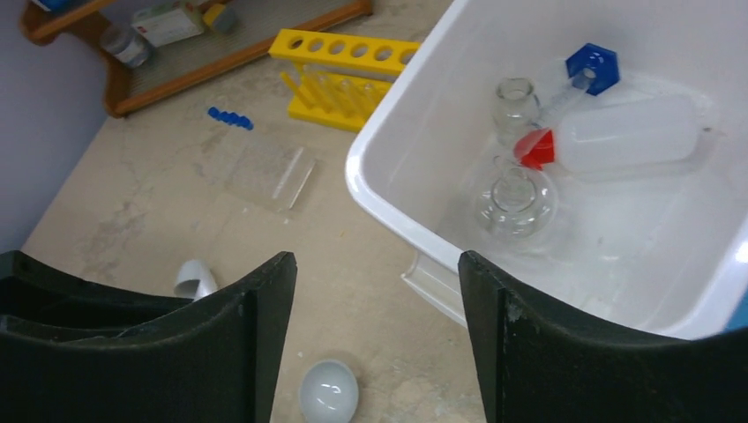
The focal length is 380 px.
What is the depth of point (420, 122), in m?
0.31
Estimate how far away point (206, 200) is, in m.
0.55
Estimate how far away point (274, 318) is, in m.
0.11
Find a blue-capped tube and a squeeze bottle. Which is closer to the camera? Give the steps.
Blue-capped tube: at (592, 66), depth ≈ 38.4 cm
Squeeze bottle: at (617, 137), depth ≈ 34.5 cm
Compare the depths: 34.5 < 38.4
Answer: squeeze bottle
